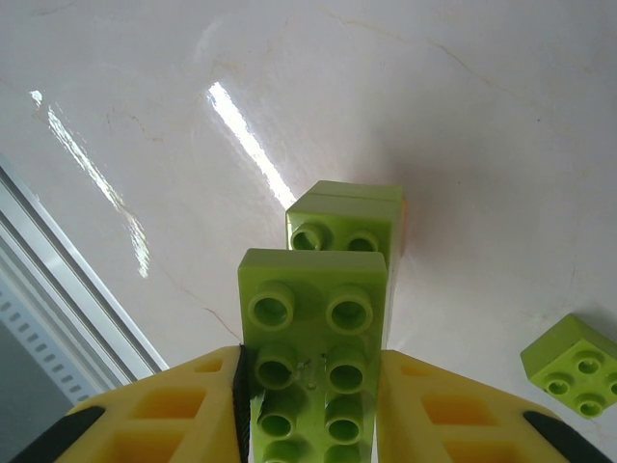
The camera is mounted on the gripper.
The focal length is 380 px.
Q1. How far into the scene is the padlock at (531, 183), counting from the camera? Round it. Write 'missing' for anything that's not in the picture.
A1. missing

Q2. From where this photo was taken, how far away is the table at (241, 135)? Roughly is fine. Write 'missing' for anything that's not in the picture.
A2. 190 millimeters.

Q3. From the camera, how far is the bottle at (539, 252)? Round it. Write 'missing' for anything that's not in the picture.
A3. missing

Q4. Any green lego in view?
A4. Yep.

